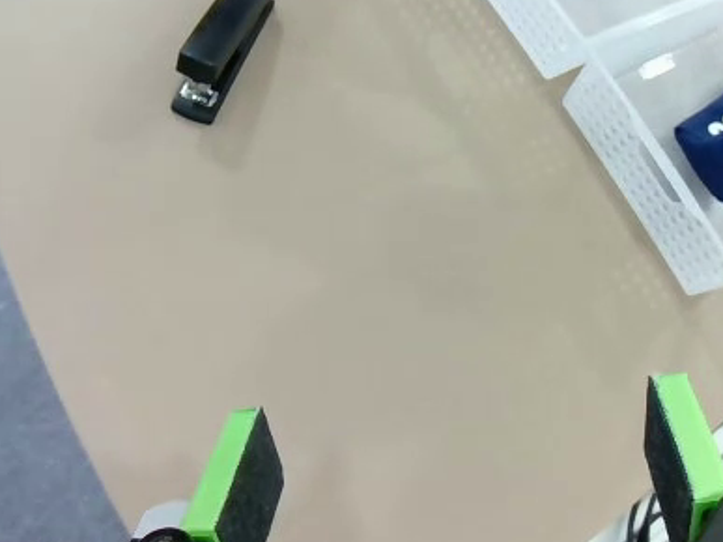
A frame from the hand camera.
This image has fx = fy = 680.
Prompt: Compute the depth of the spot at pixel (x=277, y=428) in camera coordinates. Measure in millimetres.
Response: 420 millimetres.

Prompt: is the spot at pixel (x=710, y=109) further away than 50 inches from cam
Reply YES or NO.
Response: NO.

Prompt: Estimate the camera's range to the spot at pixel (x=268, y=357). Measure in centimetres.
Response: 43.1 centimetres.

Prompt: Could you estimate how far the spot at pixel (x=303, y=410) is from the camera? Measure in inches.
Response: 16.8 inches.

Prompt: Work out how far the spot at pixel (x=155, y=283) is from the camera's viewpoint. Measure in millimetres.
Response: 429 millimetres.

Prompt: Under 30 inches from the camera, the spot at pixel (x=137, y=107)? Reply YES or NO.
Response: YES.

